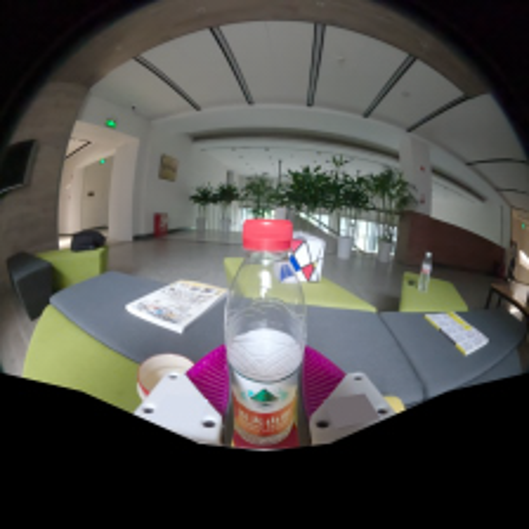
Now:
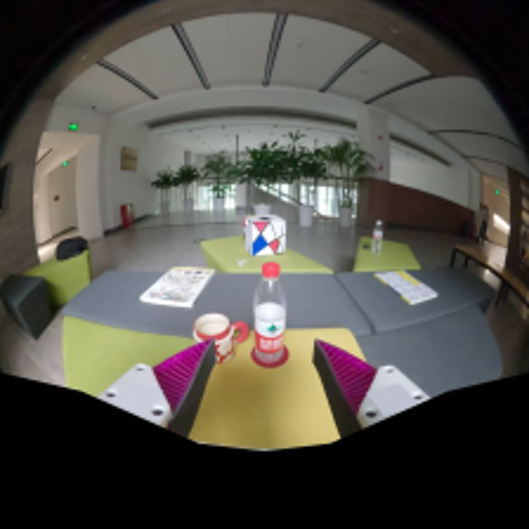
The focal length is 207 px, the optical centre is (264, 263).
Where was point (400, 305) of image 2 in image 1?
[455, 356]
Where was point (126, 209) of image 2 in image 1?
[160, 218]
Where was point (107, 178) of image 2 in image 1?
[143, 183]
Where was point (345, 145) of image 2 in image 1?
[389, 174]
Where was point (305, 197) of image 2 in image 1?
[345, 229]
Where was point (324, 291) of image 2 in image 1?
[366, 335]
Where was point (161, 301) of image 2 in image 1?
[148, 316]
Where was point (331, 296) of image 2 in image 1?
[375, 343]
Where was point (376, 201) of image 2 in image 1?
[417, 237]
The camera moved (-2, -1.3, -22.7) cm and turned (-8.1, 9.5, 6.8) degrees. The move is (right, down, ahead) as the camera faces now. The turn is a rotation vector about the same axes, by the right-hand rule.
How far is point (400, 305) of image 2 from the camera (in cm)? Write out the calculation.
Match in image 1: (455, 356)
Lens distortion: too large to triangulate
Depth by eye ~ 70.8 cm
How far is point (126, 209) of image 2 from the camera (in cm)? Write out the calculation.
Match in image 1: (160, 218)
Lens distortion: too large to triangulate
Depth by eye ~ 409.2 cm
